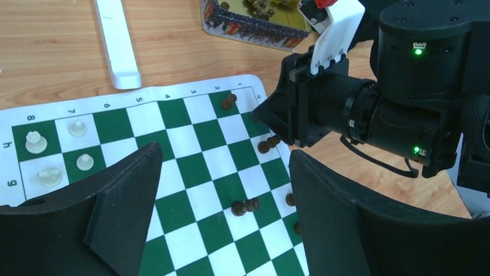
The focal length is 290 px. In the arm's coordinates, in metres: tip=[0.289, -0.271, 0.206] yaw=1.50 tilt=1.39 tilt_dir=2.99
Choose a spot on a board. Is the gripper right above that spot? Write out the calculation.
Board: pixel (204, 242)
Spot straight below the gripper: (149, 213)
Offset right in the picture ~ 0.064 m
Offset up in the picture ~ -0.025 m
Picture right, in the arm's axes = (cos(yaw), sin(yaw)) = (cos(1.50), sin(1.50)) = (0.071, 0.997)
Picture up, in the arm's axes = (-sin(yaw), cos(yaw)) = (-0.997, 0.071)
Move = offset right * picture right + offset up * picture up = 0.064 * (0.071, 0.997) + (-0.025) * (-0.997, 0.071) = (0.029, 0.062) m
Target = tip + move = (0.289, -0.271) + (0.029, 0.062) = (0.318, -0.209) m
Length of the move = sqrt(0.029**2 + 0.062**2) = 0.068 m
Lined up (within 0.02 m)? 0.068 >= 0.02, so no
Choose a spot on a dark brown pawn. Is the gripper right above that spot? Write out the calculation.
Dark brown pawn: pixel (228, 101)
Spot straight below the gripper: (149, 213)
Offset right in the picture ~ 0.078 m
Offset up in the picture ~ 0.146 m
Picture right, in the arm's axes = (cos(yaw), sin(yaw)) = (cos(1.50), sin(1.50)) = (0.071, 0.997)
Picture up, in the arm's axes = (-sin(yaw), cos(yaw)) = (-0.997, 0.071)
Move = offset right * picture right + offset up * picture up = 0.078 * (0.071, 0.997) + 0.146 * (-0.997, 0.071) = (-0.140, 0.088) m
Target = tip + move = (0.289, -0.271) + (-0.140, 0.088) = (0.149, -0.183) m
Length of the move = sqrt((-0.140)**2 + 0.088**2) = 0.165 m
Lined up (within 0.02 m)? 0.165 >= 0.02, so no
